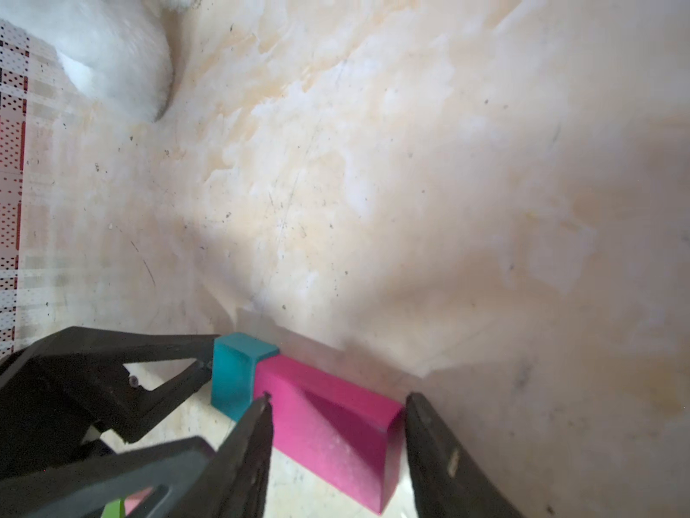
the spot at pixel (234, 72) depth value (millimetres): 150
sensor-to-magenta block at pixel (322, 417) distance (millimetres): 101
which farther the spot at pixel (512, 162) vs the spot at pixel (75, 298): spot at pixel (75, 298)
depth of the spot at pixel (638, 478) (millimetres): 72
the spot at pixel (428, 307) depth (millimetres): 98
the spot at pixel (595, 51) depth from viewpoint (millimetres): 76
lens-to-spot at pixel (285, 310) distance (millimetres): 131
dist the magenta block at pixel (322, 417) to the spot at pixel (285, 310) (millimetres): 46
